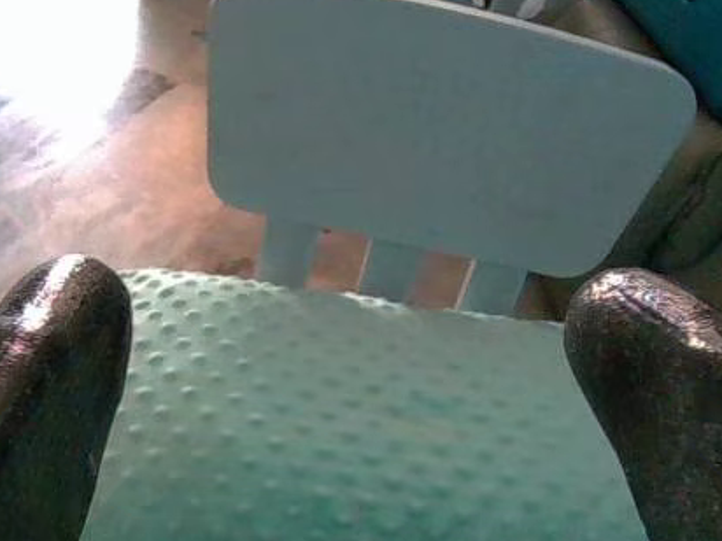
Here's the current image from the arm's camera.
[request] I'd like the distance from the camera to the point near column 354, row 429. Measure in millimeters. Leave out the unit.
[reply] 455
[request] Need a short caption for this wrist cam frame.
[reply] Dimpled green surface between dark gripper fingers
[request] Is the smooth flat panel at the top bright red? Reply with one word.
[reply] No
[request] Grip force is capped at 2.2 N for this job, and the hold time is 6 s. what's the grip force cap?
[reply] 2.2 N
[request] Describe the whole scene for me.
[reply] Two dark, shiny gripper fingers sit at the left and right edges, with a pale green dimpled surface between them. Beyond it is a smooth grey-blue panel with rounded corners, joined by three narrow strips. The background is a brownish, blurry surface with a very bright glare at the top left.
